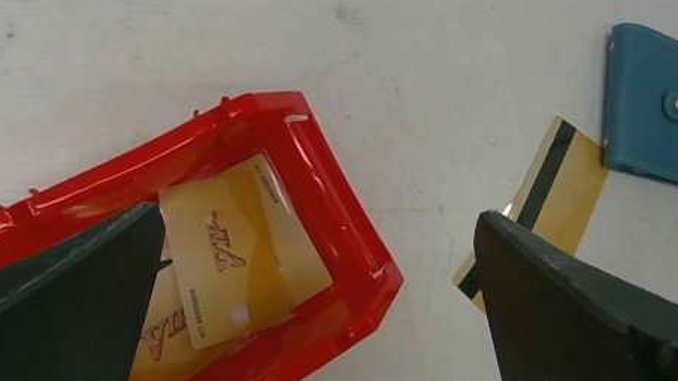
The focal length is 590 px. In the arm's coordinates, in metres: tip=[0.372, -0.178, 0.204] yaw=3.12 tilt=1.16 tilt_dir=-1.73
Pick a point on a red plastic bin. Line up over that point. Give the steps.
Red plastic bin: at (274, 124)
Spot straight below the gripper: (231, 266)
Error right in the image ≈ 0.013 m
Error up in the image ≈ 0.072 m
Image right, in the arm's axes = (cos(yaw), sin(yaw)) = (cos(3.12), sin(3.12)) = (-1.000, 0.022)
Image up, in the arm's axes = (-sin(yaw), cos(yaw)) = (-0.022, -1.000)
Move = error right * image right + error up * image up = 0.013 * (-1.000, 0.022) + 0.072 * (-0.022, -1.000) = (-0.015, -0.072) m
Target = tip + move = (0.372, -0.178) + (-0.015, -0.072) = (0.357, -0.250) m
Length of the move = sqrt((-0.015)^2 + (-0.072)^2) = 0.074 m
Lined up before the move (within 0.02 m)? 0.074 >= 0.02, so no
